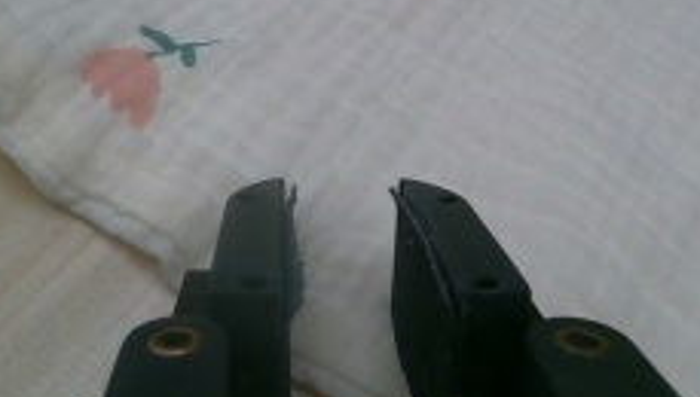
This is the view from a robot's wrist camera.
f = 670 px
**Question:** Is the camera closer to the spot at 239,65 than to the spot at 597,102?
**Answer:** yes

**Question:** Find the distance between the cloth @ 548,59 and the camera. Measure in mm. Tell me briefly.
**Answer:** Roughly 163 millimeters from the viewpoint.

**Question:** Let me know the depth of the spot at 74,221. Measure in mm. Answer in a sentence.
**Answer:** That's 112 millimeters.

